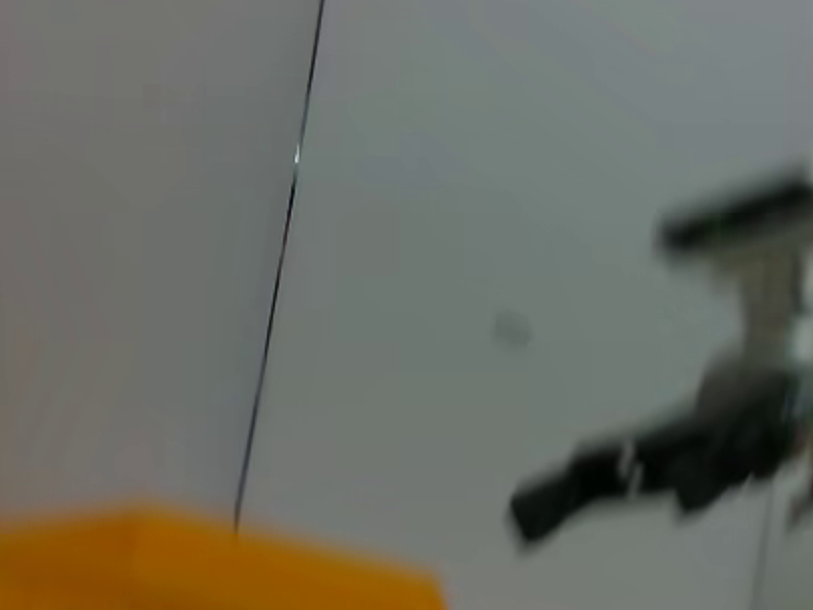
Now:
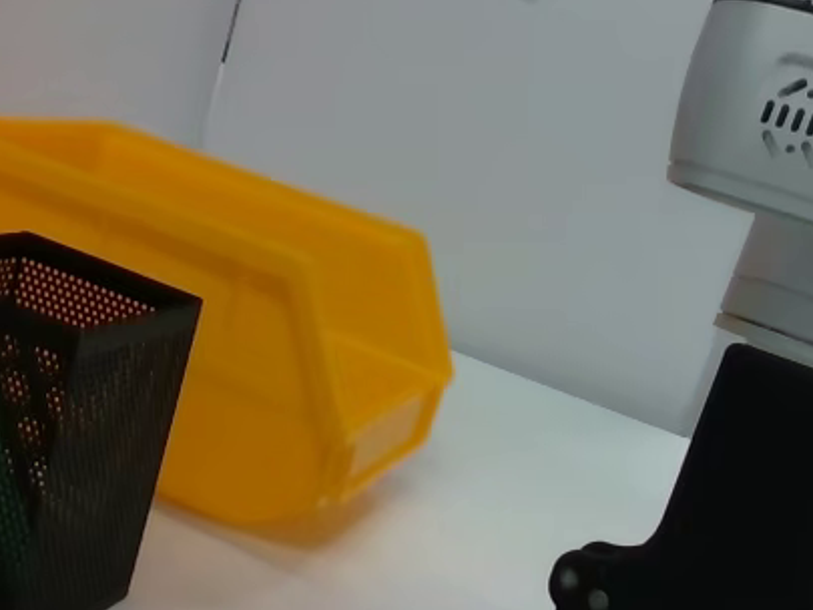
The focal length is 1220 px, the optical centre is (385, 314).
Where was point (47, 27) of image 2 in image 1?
[86, 429]
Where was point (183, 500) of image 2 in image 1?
out of view
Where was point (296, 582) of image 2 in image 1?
out of view
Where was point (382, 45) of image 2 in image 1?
[389, 391]
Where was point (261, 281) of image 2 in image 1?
out of view
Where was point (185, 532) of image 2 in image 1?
out of view
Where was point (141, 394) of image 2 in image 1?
out of view
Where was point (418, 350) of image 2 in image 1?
out of view
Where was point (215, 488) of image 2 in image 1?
out of view
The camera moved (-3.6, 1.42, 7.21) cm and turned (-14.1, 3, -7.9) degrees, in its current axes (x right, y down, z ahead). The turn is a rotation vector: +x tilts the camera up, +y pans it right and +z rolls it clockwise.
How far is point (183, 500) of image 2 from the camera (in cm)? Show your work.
Match in image 1: out of view, so can't triangulate
Depth ~ 49.0 cm
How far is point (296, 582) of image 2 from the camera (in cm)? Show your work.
Match in image 1: out of view, so can't triangulate
Depth ~ 46.1 cm
